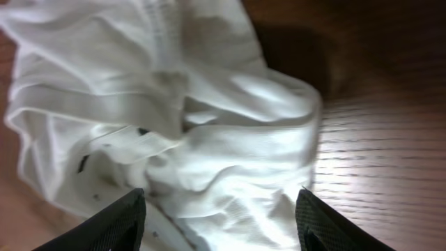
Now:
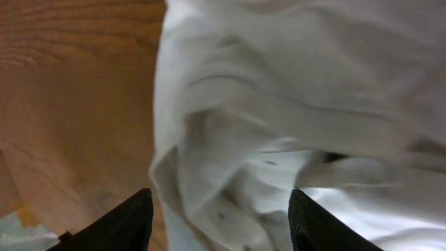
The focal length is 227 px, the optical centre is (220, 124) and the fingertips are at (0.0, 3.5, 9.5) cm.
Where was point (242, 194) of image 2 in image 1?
[116, 175]
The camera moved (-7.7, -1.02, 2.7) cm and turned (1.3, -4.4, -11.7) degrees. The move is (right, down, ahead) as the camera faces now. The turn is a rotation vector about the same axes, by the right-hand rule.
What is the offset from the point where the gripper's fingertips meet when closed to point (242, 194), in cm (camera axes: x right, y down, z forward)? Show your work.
In image 1: (116, 175)
Lens distortion: small
With the camera's turn undone = (116, 175) rotated by (-1.3, 4.4, 11.7) degrees = (128, 159)
Shift in x = 128 - 242 = -114 px
Pixels from centre = 128 - 220 = -92 px
Depth = (focal length * move right - pixels from centre * move ahead) / shift = (227 * (-7.7) - (-92) * 2.7) / (-114) = (-1747.9 - (-248.4)) / (-114) = -1499.5 / (-114) = 13.2 cm
Right of the camera = (x - centre x) * depth / focal length = (242 - 220) * 13.2 / 227 = 1.3 cm
Down from the camera = (y - centre y) * depth / focal length = (194 - 124) * 13.2 / 227 = 4.1 cm
Offset = (right, down, depth) - fingertips = (1.3, 4.1, 13.2) - (0.0, 3.5, 9.5) = (1.3, 0.6, 3.7) cm
Is that point where the fingertips would close? no
